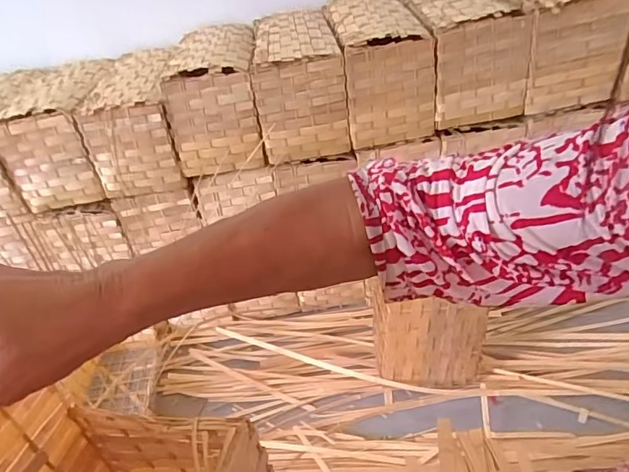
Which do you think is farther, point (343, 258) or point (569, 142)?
point (343, 258)

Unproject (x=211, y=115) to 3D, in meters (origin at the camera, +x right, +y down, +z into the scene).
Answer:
(-0.219, -0.249, 1.025)

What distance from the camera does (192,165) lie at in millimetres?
1070

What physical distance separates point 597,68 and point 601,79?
25mm

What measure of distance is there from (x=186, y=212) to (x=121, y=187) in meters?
0.155

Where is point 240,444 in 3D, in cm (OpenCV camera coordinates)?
(-6.0, 16.8, 36.4)

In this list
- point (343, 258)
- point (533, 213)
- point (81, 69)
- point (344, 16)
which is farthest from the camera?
point (81, 69)

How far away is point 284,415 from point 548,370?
0.579 meters

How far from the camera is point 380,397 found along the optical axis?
103.3 cm

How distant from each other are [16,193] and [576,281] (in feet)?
3.800

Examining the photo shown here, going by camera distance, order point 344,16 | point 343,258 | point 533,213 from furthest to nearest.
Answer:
1. point 344,16
2. point 343,258
3. point 533,213

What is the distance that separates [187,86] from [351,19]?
402mm

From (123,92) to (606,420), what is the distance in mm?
1201

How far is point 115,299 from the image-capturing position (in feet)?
0.823

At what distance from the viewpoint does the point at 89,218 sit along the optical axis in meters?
1.122

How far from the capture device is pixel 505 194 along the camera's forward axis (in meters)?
0.275

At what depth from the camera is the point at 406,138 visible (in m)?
1.065

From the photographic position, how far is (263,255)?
0.293 meters

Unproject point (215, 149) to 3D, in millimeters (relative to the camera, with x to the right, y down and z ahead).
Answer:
(-219, -185, 1055)

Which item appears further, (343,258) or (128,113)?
(128,113)

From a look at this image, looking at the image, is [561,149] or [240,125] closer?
[561,149]

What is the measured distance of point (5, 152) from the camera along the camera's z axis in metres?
1.036

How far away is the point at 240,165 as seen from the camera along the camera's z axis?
108.2 cm
